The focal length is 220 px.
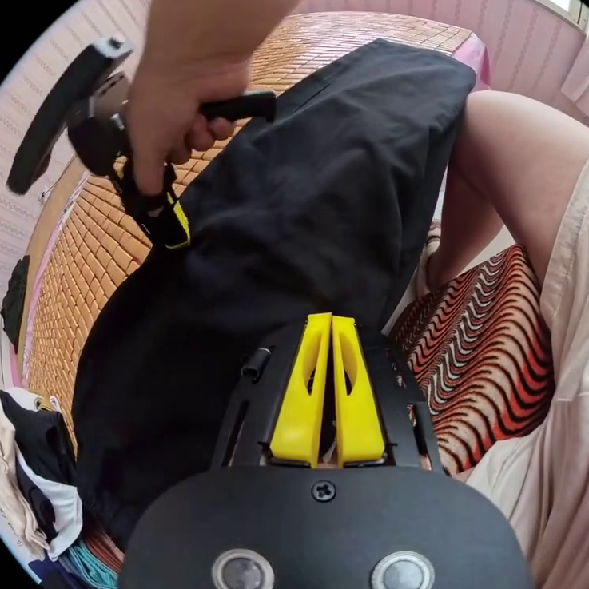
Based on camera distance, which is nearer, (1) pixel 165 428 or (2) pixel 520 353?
(2) pixel 520 353

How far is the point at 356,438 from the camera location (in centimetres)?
5.8

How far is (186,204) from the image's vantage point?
258 millimetres

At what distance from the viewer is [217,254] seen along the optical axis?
0.216 meters

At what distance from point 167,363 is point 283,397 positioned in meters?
0.183

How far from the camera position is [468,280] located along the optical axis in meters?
0.270

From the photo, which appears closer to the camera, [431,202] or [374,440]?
[374,440]

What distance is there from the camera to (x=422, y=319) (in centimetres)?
39.1

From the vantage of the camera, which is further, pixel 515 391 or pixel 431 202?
pixel 431 202

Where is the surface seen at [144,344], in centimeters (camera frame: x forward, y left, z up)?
(21.6, 16.6, -5.0)

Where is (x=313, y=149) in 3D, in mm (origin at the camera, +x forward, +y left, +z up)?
(214, -15, 156)

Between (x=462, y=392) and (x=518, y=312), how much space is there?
0.101 m

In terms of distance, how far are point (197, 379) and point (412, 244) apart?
26.2 cm

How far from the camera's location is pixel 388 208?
200mm

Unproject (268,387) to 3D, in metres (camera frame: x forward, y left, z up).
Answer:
(0.078, 0.010, -0.034)

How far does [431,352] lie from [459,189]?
324 millimetres

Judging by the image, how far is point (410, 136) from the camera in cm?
20.1

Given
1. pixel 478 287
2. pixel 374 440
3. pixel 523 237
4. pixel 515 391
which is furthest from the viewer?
pixel 478 287

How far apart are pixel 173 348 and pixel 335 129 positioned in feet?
0.934

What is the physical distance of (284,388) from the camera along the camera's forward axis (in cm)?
7.8

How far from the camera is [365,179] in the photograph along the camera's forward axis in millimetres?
196

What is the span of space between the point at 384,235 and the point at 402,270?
4.6 cm

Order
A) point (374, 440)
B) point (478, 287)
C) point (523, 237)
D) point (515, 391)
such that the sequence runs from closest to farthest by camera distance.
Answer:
point (374, 440)
point (515, 391)
point (523, 237)
point (478, 287)
